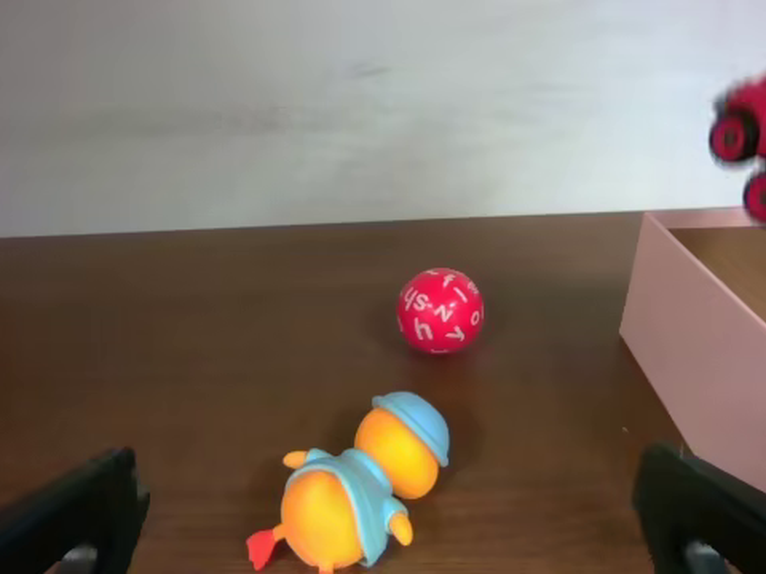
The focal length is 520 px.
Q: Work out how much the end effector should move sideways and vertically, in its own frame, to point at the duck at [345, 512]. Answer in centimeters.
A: left by 2.2, down by 12.5
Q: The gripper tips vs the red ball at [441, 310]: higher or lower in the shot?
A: Lower.
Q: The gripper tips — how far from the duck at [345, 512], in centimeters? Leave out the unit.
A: 16.0
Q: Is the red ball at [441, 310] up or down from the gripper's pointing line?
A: down
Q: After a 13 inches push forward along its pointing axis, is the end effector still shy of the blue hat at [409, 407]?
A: No.
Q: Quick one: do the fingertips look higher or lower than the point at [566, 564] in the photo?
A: Higher.
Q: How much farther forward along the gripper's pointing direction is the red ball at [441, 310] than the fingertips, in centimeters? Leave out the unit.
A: 25.5
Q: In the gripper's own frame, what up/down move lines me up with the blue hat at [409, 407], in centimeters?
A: down by 11.4
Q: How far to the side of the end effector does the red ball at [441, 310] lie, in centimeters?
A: right by 3.4
